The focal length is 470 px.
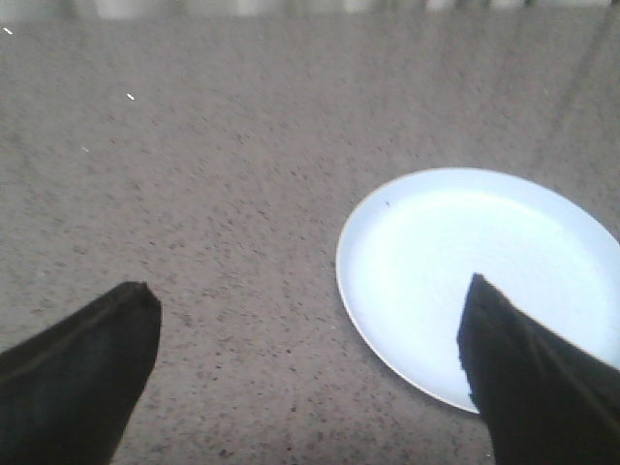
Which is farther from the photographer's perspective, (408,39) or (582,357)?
(408,39)

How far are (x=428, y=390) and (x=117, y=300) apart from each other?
0.20 m

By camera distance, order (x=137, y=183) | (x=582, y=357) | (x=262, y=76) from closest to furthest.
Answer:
(x=582, y=357)
(x=137, y=183)
(x=262, y=76)

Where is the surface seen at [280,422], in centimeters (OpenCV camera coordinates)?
(-1.6, 11.2, 25.3)

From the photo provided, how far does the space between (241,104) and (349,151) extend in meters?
0.12

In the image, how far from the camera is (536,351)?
0.262ft

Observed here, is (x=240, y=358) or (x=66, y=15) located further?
(x=66, y=15)

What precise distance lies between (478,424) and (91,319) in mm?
230

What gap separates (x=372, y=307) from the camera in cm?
29.9

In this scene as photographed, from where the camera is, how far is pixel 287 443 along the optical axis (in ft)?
0.81

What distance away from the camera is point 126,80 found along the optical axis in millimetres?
483

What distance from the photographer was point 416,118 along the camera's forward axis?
436mm

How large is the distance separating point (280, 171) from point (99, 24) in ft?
1.14

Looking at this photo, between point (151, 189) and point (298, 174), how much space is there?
0.12 metres

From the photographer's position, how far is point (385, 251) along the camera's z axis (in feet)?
1.09

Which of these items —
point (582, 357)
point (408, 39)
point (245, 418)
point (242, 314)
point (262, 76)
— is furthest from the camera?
point (408, 39)

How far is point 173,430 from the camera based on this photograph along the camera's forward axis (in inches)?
9.89

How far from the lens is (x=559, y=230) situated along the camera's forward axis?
1.109ft

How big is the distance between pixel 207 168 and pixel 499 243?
0.762 feet

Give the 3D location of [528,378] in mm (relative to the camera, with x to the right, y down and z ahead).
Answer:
(37, 28, 81)

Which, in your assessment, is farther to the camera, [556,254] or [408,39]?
[408,39]

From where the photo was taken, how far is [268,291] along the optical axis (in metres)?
0.31

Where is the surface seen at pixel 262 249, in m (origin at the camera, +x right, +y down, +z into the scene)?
(-0.034, 0.027, 0.333)
